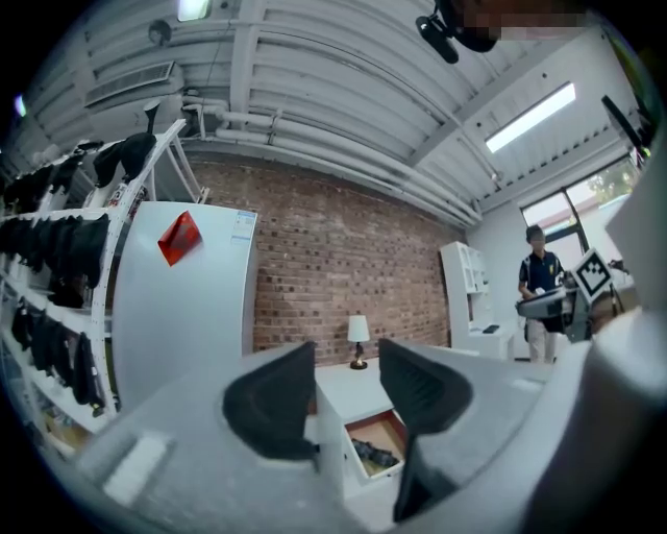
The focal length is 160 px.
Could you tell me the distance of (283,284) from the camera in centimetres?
108.3

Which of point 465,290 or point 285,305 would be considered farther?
point 465,290

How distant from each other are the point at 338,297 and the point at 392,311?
0.561m

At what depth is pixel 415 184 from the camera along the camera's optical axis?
1664 mm

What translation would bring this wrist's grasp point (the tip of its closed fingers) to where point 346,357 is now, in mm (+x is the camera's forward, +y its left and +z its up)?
(1008, -37, -675)

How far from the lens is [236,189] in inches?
42.83

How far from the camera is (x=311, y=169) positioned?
1.444m

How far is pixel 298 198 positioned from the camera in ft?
4.272

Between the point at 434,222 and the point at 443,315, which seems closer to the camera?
the point at 443,315

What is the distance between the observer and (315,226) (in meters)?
1.299

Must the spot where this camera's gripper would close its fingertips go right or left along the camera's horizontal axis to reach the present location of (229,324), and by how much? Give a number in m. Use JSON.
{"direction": "left", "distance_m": 0.349}

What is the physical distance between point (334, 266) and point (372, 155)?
105.6 cm

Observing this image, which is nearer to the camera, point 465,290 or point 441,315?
point 465,290

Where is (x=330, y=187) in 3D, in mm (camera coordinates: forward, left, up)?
(1482, 98, 764)

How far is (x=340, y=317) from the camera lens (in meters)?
1.186

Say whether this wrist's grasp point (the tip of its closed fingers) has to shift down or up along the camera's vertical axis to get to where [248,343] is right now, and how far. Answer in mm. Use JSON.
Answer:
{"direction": "down", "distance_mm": 317}

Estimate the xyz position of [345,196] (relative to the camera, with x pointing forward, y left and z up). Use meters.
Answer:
(1.523, -0.048, 0.680)

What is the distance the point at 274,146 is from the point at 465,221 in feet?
9.940

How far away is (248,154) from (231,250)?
1347 millimetres

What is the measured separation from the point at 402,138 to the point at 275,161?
1.362 metres

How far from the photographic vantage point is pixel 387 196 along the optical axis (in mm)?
1799

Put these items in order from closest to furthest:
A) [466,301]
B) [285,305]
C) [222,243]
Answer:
[222,243], [285,305], [466,301]

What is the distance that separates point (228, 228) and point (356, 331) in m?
0.956

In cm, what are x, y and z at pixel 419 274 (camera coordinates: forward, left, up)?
(167.8, -89.2, -12.7)

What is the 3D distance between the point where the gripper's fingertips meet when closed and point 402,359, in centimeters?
4.5

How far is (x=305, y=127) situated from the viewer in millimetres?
998

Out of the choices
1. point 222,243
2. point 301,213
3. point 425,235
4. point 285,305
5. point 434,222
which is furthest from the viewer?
point 434,222
